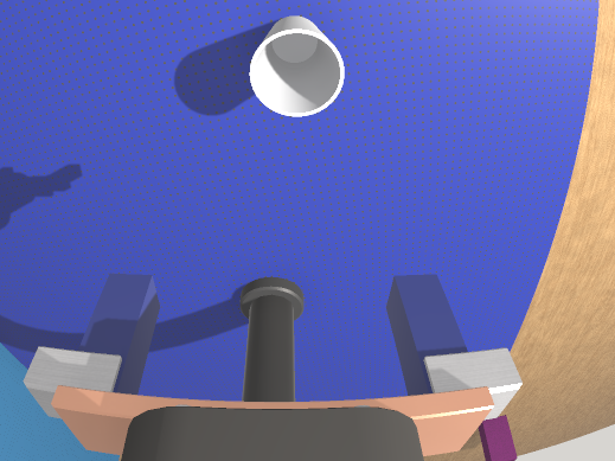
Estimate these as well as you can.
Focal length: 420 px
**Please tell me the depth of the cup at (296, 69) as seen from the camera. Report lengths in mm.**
approximately 353 millimetres

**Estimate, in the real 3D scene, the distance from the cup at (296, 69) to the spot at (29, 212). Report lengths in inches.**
approximately 15.8 inches

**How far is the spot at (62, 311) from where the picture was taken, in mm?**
approximately 609 millimetres

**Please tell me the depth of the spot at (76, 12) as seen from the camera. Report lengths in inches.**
approximately 12.3 inches

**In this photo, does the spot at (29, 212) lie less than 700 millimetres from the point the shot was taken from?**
yes

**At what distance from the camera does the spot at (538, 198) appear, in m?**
approximately 0.486 metres

